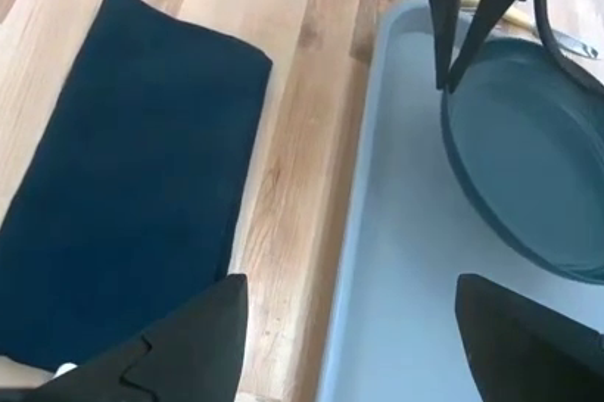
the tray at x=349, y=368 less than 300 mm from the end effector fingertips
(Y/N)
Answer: Y
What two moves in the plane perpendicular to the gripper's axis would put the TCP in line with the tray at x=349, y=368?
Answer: right: 15 mm, then down: 144 mm
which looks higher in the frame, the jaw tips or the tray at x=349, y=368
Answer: the jaw tips
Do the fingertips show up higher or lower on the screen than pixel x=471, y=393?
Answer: higher
